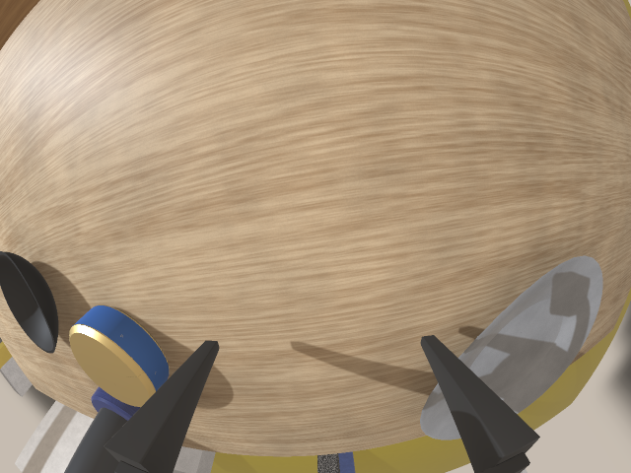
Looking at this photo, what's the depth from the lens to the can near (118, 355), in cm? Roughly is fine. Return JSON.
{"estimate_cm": 11}
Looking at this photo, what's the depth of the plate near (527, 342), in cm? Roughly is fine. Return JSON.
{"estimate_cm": 16}
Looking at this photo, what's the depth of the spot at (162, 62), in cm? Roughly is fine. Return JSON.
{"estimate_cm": 9}
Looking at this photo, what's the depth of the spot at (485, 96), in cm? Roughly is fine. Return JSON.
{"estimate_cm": 10}
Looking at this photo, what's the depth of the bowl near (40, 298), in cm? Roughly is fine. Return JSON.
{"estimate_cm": 11}
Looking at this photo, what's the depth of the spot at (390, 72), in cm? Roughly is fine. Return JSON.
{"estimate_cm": 10}
